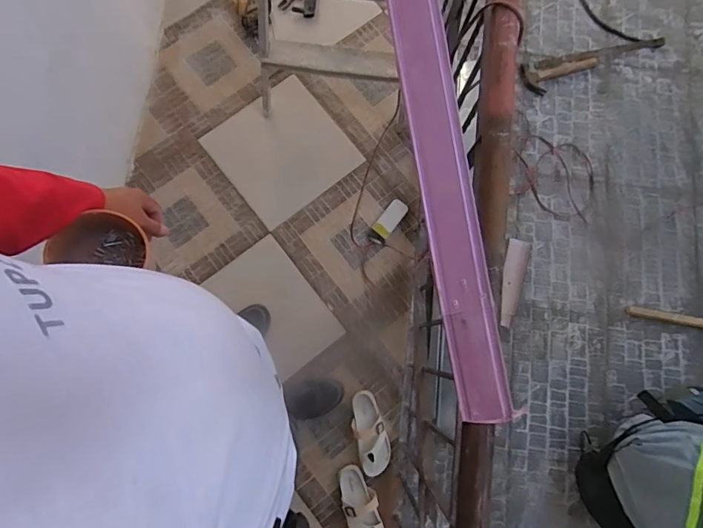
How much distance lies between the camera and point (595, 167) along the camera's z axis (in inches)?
61.68

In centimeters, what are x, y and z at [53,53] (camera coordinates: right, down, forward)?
(-70.9, -50.2, 106.7)

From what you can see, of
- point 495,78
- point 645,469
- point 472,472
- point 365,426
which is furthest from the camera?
point 365,426

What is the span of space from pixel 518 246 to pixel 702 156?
0.78 m

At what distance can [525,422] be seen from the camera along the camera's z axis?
1.38 m

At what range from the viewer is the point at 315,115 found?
1.61 meters

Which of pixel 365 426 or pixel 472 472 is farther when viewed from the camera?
pixel 365 426

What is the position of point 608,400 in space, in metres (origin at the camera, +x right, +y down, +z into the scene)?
(0.799, 0.423, 1.392)

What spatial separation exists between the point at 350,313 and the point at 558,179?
861 millimetres

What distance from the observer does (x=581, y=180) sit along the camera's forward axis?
61.45 inches

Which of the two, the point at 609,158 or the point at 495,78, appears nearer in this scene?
the point at 495,78

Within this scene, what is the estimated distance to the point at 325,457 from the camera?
139.2 cm

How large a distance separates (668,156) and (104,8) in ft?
6.15

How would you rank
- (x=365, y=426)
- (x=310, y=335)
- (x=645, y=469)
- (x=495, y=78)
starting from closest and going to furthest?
(x=495, y=78), (x=645, y=469), (x=365, y=426), (x=310, y=335)

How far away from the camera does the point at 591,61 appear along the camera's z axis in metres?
1.64

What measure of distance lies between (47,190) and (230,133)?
119.7 centimetres

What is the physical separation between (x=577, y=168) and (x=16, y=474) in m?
1.72

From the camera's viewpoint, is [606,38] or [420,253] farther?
[606,38]

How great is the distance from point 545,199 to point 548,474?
2.894 feet

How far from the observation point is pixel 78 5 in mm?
1114

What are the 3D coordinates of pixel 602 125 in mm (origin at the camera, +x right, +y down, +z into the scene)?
(898, -495, 1603)

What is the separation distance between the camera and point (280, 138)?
1.62m

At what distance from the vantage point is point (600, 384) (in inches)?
55.54
